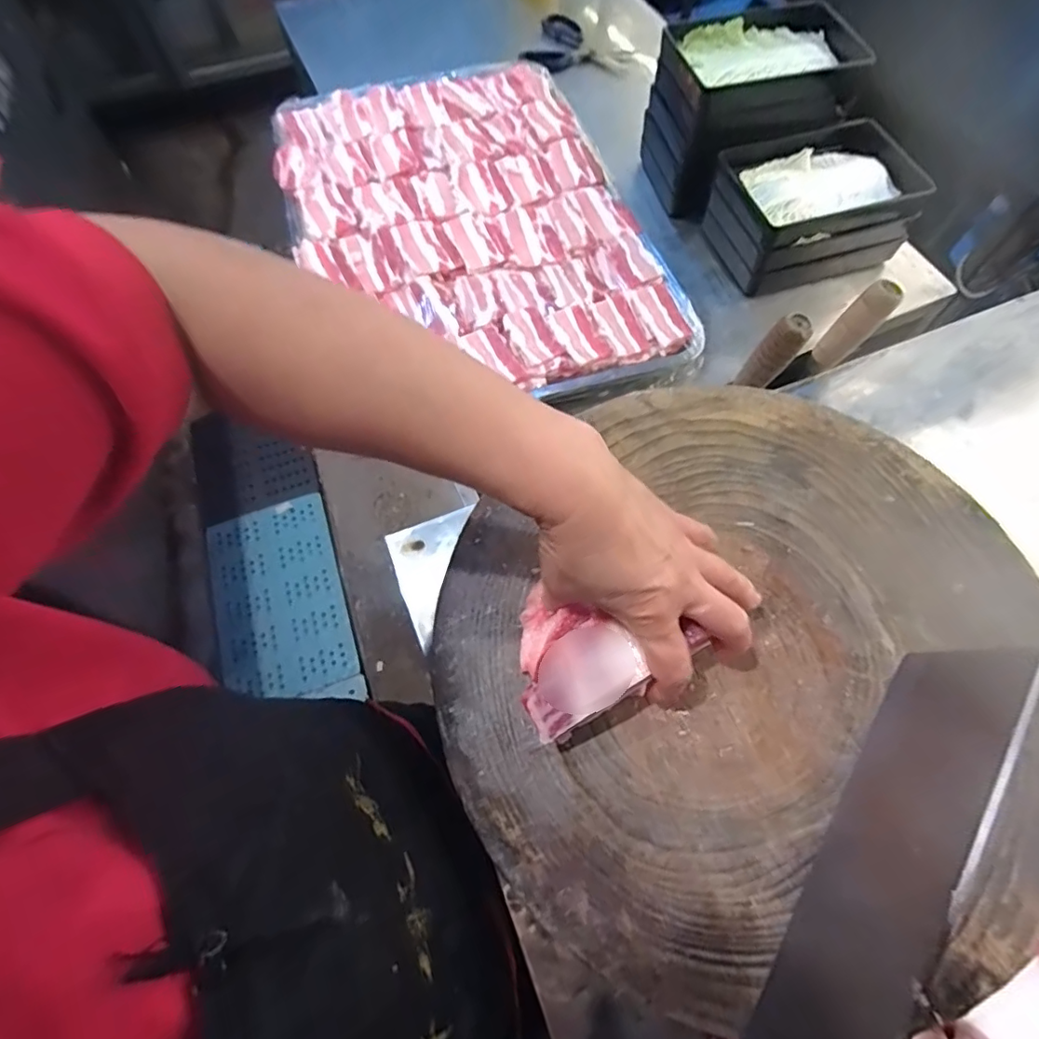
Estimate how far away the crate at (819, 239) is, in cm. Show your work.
Opposite edges: (703, 236), (932, 180)
Physical size ~ 26.1 cm
Apparent size = sqrt((932 - 703)**2 + (236 - 180)**2) = 236 px
Focal length ~ 550 px
Depth = focal length * physical size / apparent size = 550 * 26.1 / 236 = 60.8 cm
